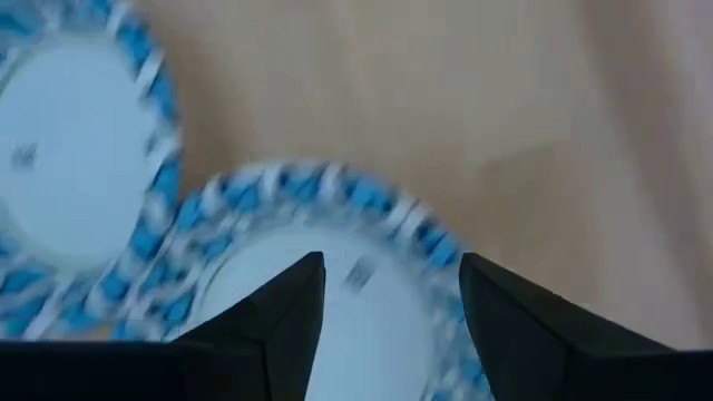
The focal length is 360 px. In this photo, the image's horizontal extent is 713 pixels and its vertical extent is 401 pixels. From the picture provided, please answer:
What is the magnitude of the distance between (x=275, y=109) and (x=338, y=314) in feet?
0.370

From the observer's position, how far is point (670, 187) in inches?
6.62

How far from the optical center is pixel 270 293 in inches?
2.97

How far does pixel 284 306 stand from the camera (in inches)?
2.72

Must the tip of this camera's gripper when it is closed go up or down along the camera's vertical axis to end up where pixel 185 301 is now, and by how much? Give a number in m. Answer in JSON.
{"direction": "down", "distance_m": 0.032}

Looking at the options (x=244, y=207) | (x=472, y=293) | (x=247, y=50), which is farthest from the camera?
(x=247, y=50)

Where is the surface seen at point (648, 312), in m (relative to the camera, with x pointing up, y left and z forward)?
(-0.054, -0.141, 0.175)

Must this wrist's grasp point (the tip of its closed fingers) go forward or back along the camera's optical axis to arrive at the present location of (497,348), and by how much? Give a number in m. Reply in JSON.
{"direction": "back", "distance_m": 0.026}

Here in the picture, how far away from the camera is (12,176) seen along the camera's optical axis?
211 mm

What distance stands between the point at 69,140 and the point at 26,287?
8.4cm

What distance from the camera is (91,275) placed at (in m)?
0.200

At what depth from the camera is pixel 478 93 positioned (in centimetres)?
17.8

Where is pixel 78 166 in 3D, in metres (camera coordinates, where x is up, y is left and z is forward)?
(0.021, 0.164, 0.209)

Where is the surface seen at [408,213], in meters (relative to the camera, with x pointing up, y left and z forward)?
(-0.004, -0.019, 0.142)

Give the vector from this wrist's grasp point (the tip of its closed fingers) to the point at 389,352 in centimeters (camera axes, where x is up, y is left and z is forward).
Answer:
(-5.8, -0.5, 7.4)

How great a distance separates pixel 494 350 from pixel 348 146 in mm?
129

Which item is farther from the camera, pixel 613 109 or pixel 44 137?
pixel 44 137

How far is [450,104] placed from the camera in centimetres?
18.0

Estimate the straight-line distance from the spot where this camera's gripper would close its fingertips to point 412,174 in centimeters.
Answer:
8.5

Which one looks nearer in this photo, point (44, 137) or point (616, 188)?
point (616, 188)

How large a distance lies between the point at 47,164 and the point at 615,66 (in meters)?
0.307

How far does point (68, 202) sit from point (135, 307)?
0.282 feet

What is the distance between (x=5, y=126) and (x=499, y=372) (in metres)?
0.283

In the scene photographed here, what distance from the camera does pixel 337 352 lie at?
190 millimetres

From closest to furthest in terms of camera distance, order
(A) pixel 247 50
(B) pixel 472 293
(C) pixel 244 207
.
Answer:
(B) pixel 472 293, (C) pixel 244 207, (A) pixel 247 50

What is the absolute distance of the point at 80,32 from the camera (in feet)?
0.623
